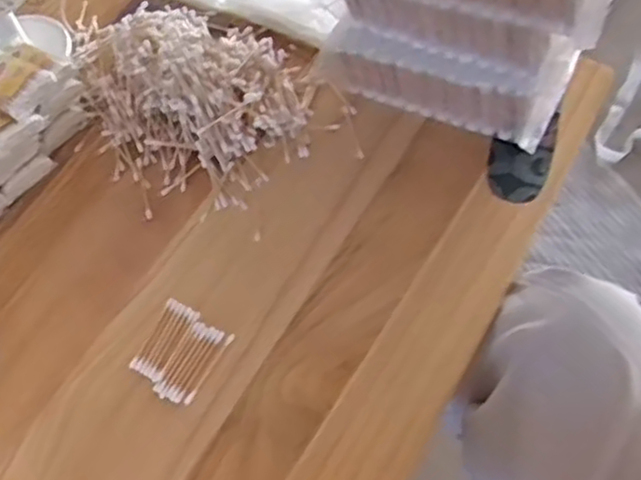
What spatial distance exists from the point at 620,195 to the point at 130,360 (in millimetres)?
931

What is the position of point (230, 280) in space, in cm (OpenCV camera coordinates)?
(-8.2, 3.7, 63.9)

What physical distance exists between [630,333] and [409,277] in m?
0.184

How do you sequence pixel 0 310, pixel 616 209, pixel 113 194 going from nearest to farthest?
pixel 0 310 < pixel 113 194 < pixel 616 209

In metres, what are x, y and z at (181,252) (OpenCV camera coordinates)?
(-0.130, 0.012, 0.648)

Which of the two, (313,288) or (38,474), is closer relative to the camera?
(38,474)

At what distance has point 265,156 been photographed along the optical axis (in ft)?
2.315

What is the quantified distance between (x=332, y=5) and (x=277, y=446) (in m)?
0.411

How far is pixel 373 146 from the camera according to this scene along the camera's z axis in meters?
0.709

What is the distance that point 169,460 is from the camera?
560 millimetres

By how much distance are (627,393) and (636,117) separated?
0.945 metres

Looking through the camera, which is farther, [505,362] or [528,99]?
[528,99]

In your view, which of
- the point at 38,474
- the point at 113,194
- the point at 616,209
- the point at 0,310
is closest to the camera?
the point at 38,474

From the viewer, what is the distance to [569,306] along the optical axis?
0.556m

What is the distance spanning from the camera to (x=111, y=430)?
57.0 centimetres

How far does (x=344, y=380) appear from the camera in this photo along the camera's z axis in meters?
0.585

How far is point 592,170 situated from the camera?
125.1 centimetres

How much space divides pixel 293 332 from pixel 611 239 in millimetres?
769

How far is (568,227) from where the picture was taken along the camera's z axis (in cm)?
120.7

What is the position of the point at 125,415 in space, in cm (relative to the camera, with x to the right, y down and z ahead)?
(-16.2, 14.6, 57.6)

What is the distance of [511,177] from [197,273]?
1.038ft

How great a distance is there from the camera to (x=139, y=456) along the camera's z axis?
56.0cm

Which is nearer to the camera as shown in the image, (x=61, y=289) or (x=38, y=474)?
(x=38, y=474)
